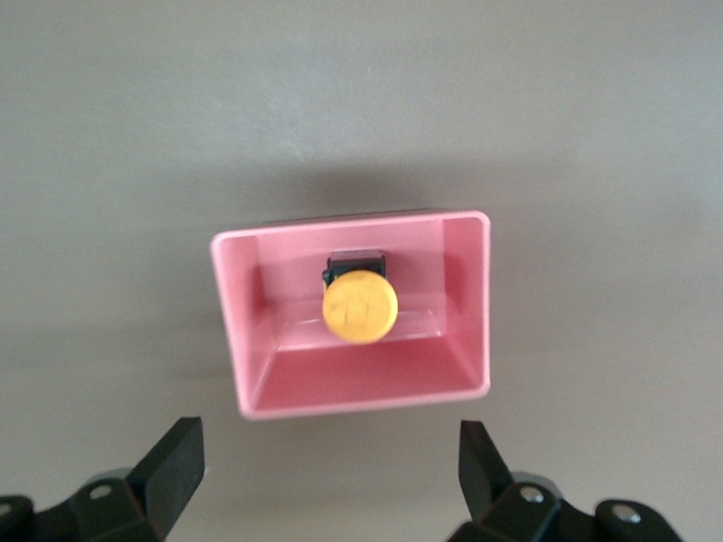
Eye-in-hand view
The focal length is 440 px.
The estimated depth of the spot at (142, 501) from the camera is 111 millimeters.
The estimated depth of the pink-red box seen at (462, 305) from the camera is 282 millimeters.
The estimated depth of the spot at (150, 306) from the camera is 302 millimeters.
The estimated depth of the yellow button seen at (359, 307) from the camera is 225 millimeters.
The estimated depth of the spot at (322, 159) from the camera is 284 millimeters.
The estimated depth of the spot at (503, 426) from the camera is 346 millimeters.
